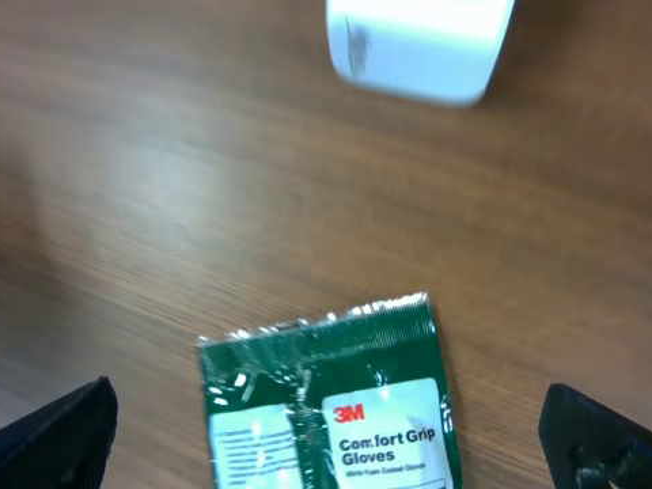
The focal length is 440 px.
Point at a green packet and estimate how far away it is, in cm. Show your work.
Pixel: (325, 389)
Endpoints: (208, 426), (447, 389)
Size in the image = sqrt((447 - 208)**2 + (426 - 389)**2) = 242 px
Real size ~ 13.3 cm
Depth = focal length * real size / size in the image = 440 * 13.3 / 242 = 24.2 cm
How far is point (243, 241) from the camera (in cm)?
26.9
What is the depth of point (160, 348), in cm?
26.7
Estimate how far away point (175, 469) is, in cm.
25.5
